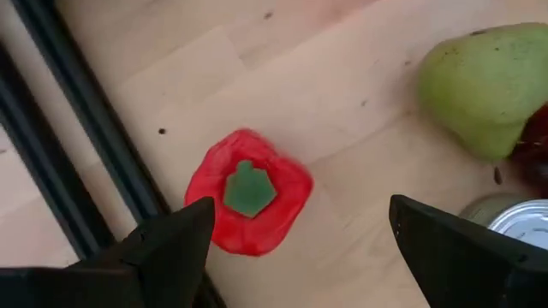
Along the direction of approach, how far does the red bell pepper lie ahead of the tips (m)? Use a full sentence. Looking down the gripper's axis, the fingertips are behind the red bell pepper by 0.036 m.
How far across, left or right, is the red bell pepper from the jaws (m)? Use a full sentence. The left/right displacement of the red bell pepper relative to the tool tip is 0.025 m to the left.
